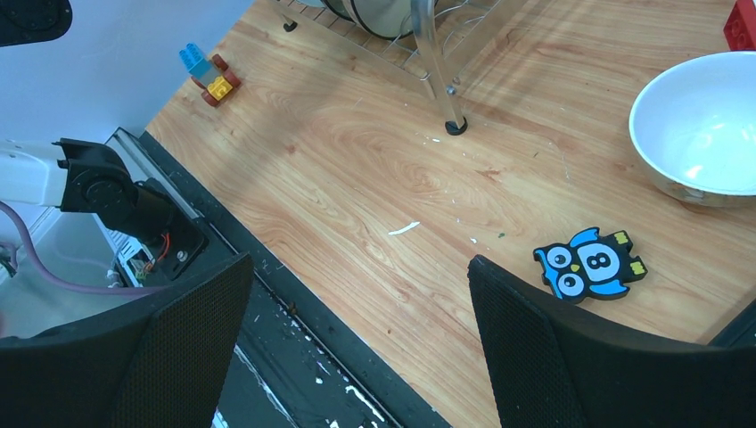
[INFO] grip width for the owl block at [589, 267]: 0.064m
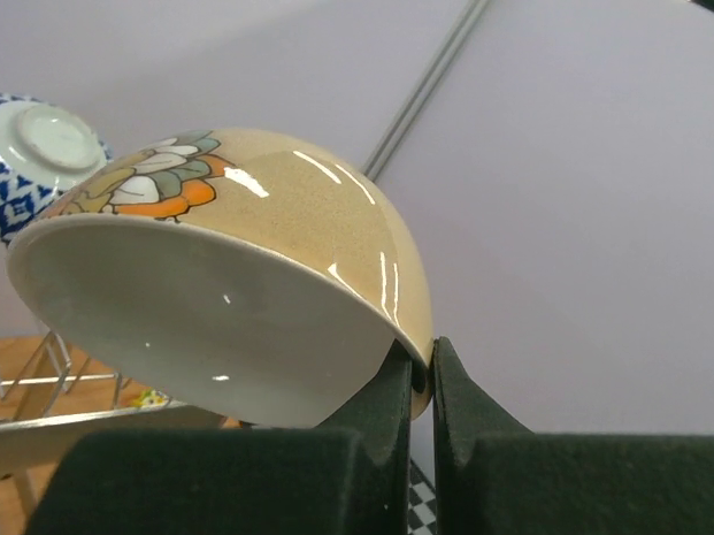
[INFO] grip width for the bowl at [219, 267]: 0.114m
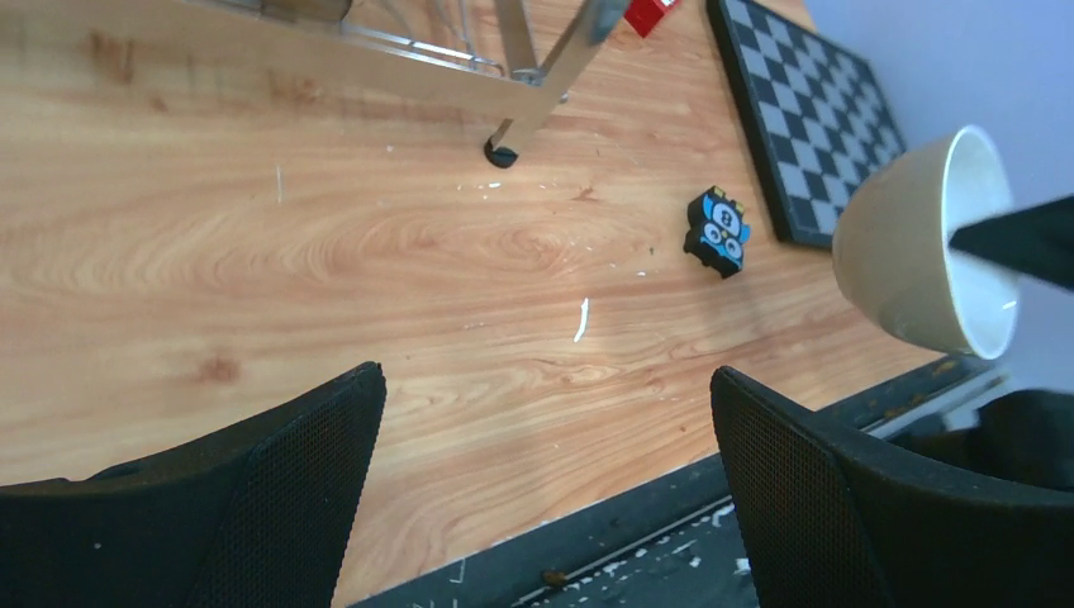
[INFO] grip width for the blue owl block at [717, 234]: 0.055m
